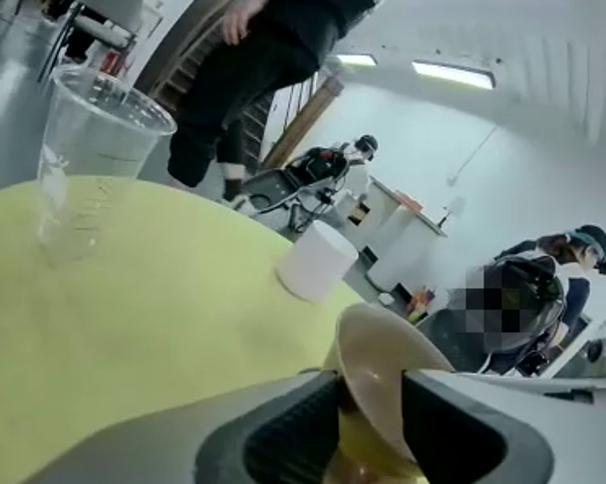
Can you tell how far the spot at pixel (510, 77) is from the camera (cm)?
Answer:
Estimated at 167.4 cm.
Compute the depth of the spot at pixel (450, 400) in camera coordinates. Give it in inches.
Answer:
That's 2.4 in.
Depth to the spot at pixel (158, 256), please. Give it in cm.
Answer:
Approximately 24.3 cm.
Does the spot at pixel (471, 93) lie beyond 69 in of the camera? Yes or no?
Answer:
yes
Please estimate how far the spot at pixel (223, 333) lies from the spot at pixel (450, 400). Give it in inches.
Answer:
That's roughly 7.8 in.
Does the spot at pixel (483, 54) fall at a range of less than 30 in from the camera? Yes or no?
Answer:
no
